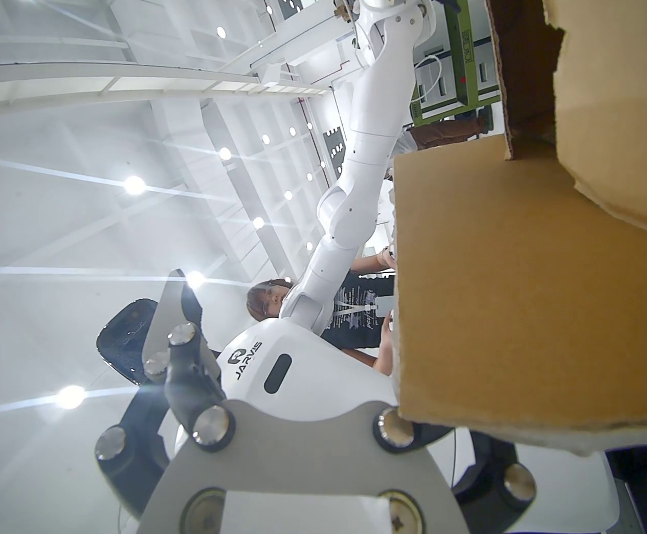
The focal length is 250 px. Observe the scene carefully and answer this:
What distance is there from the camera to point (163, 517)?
4.3 centimetres

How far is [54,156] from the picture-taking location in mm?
2361

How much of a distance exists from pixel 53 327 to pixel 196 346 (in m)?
3.52

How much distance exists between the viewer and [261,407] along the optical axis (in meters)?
0.35

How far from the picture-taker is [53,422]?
79.78 inches

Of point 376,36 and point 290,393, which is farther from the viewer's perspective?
point 290,393

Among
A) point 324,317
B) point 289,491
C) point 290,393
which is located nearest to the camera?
point 289,491

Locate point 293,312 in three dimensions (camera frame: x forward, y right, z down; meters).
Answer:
(0.536, -0.069, 0.101)

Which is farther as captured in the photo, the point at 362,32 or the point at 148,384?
the point at 362,32

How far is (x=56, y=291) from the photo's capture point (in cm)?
228.6

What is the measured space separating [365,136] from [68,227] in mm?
3578

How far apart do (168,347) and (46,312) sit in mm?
3499

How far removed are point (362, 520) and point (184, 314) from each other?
82 millimetres

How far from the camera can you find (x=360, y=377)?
15.36 inches

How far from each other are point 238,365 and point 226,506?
387 millimetres

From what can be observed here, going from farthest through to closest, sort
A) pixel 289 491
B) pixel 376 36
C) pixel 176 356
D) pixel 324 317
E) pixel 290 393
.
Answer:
pixel 324 317 → pixel 290 393 → pixel 376 36 → pixel 176 356 → pixel 289 491

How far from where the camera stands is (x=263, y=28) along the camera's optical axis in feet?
17.81

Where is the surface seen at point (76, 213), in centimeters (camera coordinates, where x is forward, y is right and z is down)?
(252.5, -282.2, -61.0)

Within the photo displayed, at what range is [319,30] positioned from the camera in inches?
198.42

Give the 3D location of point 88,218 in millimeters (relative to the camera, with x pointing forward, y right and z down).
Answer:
(2637, -2777, -563)

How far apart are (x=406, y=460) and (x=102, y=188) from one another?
4.06m

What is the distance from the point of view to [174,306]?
3.67 inches
